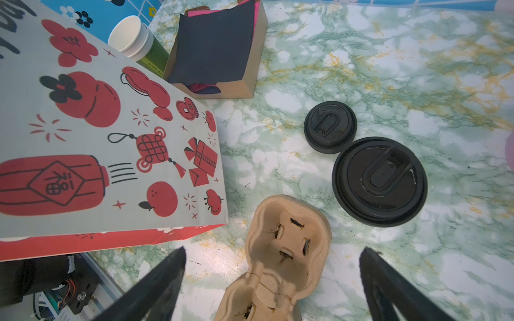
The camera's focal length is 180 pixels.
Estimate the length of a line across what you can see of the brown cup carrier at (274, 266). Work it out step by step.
True size ~ 9.3 cm
Endpoints: (246, 256), (317, 283)
Apparent size = sqrt((317 - 246)**2 + (283 - 256)**2) = 76 px
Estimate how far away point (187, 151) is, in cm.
25.6
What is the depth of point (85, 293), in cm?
35.5
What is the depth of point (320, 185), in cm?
30.9
